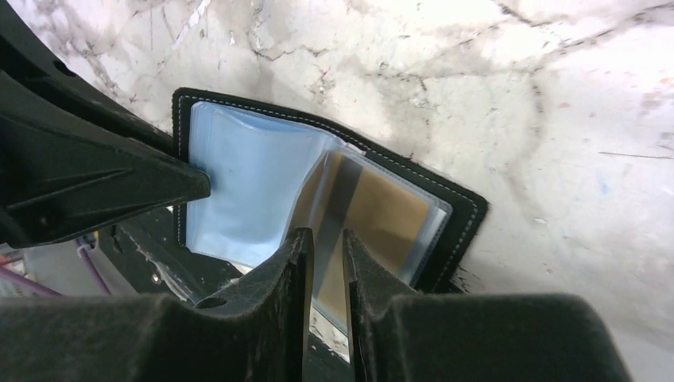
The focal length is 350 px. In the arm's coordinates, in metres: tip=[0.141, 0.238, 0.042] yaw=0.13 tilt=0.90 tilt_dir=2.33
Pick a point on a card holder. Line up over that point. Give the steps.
Card holder: at (345, 153)
Spot straight below the gripper: (358, 224)
Error right in the picture ≈ -0.008 m
Error up in the picture ≈ 0.034 m
Picture right, in the arm's axes = (cos(yaw), sin(yaw)) = (cos(0.13), sin(0.13)) = (0.992, 0.130)
Picture up, in the arm's axes = (-sin(yaw), cos(yaw)) = (-0.130, 0.992)
Move = error right × picture right + error up × picture up = -0.008 × (0.992, 0.130) + 0.034 × (-0.130, 0.992) = (-0.012, 0.033) m
Target = tip + move = (0.141, 0.238) + (-0.012, 0.033) = (0.129, 0.271) m
Distance to move = √((-0.012)² + 0.033²) = 0.035 m
Already lined up (within 0.02 m)? 0.035 ≥ 0.02, so no
